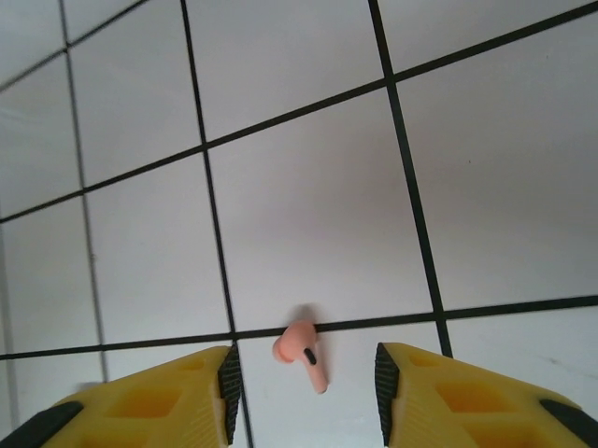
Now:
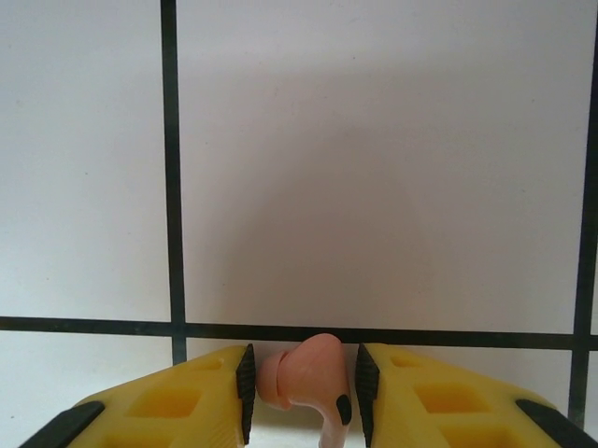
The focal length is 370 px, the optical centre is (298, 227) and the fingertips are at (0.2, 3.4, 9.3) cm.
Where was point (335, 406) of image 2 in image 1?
[304, 353]
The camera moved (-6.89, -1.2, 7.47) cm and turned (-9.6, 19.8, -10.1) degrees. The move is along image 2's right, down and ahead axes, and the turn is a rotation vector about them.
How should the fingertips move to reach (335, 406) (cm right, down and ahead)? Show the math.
Same point in image 1: (304, 353)
Lens distortion: small
Without the rotation = (304, 353) rotated by (9.6, -19.8, 10.1) degrees = (157, 280)
Disparity in x = 157 - 335 = -178 px
Pixels from centre = 157 - 298 = -141 px
Depth = (focal length * move right - pixels from centre * move ahead) / disparity = (370 * (-6.89) - (-141) * 7.47) / (-178) = (-2549.3 - (-1053.27)) / (-178) = -1496.03 / (-178) = 8.4 cm
Right of the camera = (x - centre x) * depth / focal length = (335 - 298) * 8.4 / 370 = 0.8 cm
Down from the camera = (y - centre y) * depth / focal length = (406 - 227) * 8.4 / 370 = 4.1 cm
From the fingertips = (right, down, depth) - fingertips = (0.8, 4.1, 8.4) - (0.2, 3.4, 9.3) = (0.6, 0.7, -0.9) cm
Between the fingers? yes
